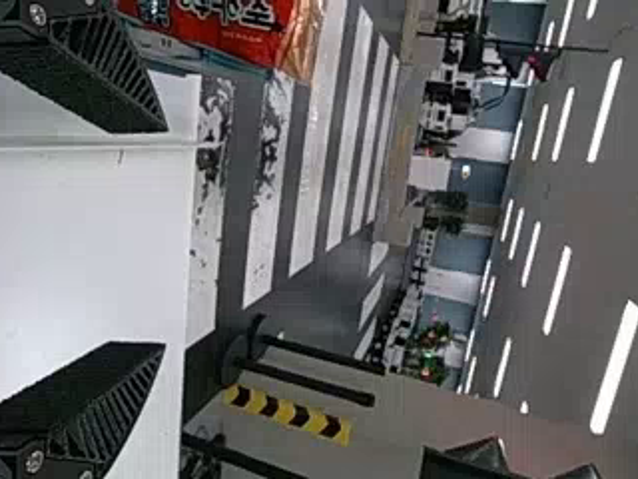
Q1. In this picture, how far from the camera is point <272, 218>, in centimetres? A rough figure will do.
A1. Somewhere near 280 cm.

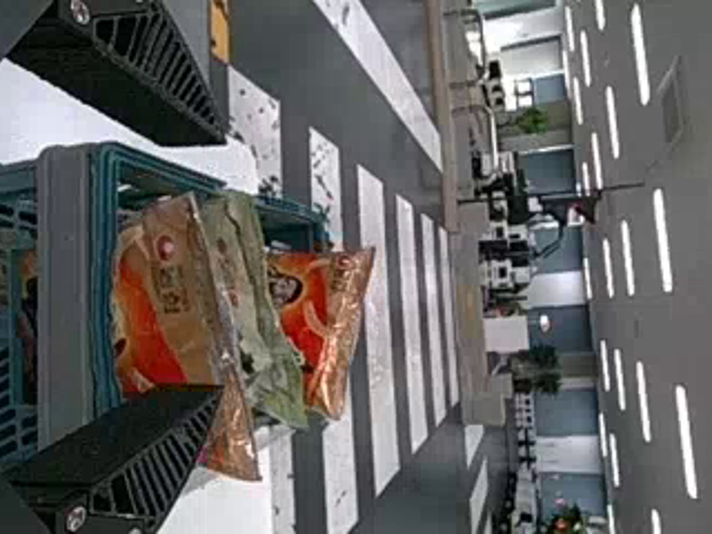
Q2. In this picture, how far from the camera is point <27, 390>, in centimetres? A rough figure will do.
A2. Somewhere near 29 cm.

